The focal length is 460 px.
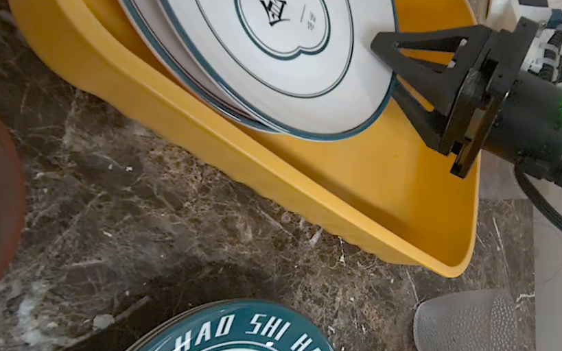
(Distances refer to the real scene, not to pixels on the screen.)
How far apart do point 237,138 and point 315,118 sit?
102mm

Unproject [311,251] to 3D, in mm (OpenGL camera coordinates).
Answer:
(24, -52, -335)

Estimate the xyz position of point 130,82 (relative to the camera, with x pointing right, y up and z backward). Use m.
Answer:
(-0.053, 0.031, -0.182)

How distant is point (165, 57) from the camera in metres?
0.236

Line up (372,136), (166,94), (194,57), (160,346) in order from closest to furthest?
(166,94) → (160,346) → (194,57) → (372,136)

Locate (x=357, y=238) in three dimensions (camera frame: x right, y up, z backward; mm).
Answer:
(55, -42, -317)

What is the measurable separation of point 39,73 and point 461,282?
0.442 metres

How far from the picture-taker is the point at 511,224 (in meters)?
0.638

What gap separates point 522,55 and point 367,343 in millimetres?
234

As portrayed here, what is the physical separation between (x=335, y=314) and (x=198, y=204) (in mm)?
139

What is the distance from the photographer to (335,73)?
0.319 metres

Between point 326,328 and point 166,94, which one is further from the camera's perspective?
point 326,328

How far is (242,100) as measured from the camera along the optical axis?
0.837ft

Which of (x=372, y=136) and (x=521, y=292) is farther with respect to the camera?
(x=521, y=292)

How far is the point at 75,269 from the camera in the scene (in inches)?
8.94

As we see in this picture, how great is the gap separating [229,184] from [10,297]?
123 mm

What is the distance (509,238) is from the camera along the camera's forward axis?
62.6 centimetres

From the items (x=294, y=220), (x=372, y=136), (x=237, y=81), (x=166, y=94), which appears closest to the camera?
(x=166, y=94)

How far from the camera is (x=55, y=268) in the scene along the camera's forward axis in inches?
8.73

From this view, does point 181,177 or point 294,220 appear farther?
point 294,220

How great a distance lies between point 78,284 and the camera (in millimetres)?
227

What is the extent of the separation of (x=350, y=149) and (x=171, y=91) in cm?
21.5

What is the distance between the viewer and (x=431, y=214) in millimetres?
399
